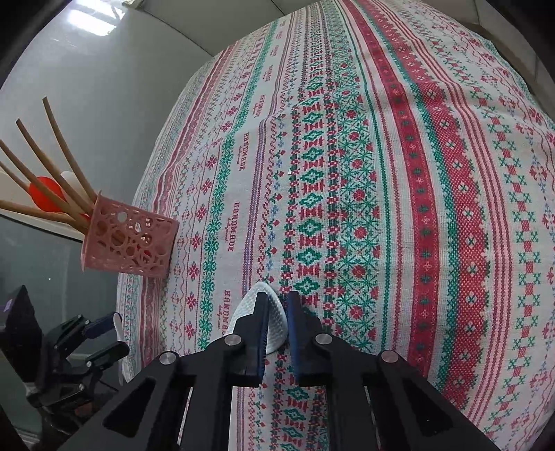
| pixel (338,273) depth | 11.8 centimeters. |
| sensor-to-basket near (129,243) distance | 17.9 centimeters. |
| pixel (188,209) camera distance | 21.8 centimeters. |
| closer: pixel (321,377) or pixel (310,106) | Pixel (321,377). |
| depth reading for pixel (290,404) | 11.4 centimeters. |
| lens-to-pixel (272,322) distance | 12.8 centimeters. |
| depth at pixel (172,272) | 21.5 centimeters. |
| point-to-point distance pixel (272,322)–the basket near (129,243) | 16.4 centimeters. |
